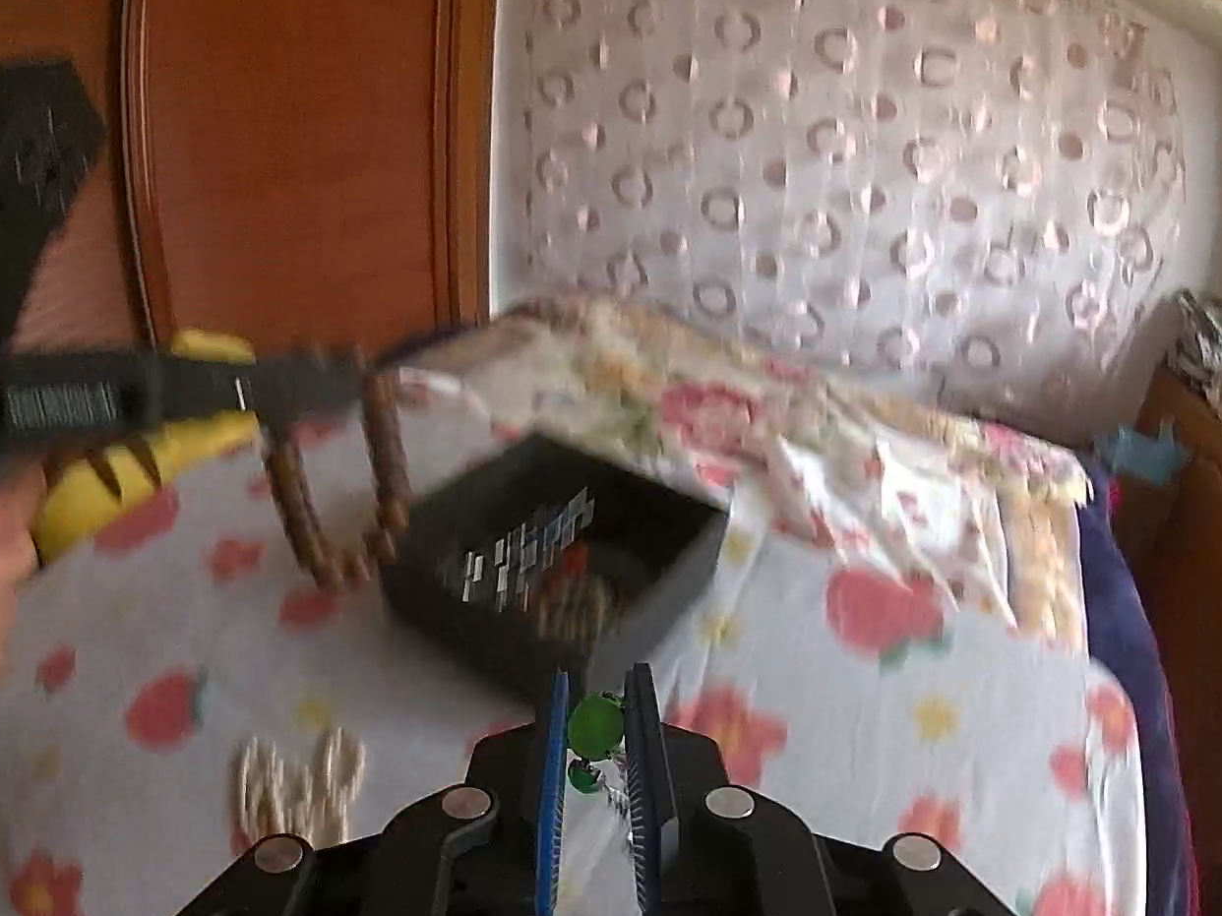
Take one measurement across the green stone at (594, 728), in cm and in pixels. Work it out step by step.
Physical size ≈ 1.2 cm
Opposite edges: (581, 756), (610, 699)
Size in pixels = sqrt((610 - 581)^2 + (756 - 699)^2) = 64 px
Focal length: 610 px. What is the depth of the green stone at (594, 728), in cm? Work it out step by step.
Depth = focal length * physical size / size in pixels = 610 * 1.2 / 64 = 11.4 cm
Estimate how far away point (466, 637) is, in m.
0.27
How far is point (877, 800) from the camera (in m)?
0.23
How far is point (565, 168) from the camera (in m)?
1.90
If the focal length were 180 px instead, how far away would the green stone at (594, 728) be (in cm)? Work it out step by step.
Depth = focal length * physical size / size in pixels = 180 * 1.2 / 64 = 3.4 cm
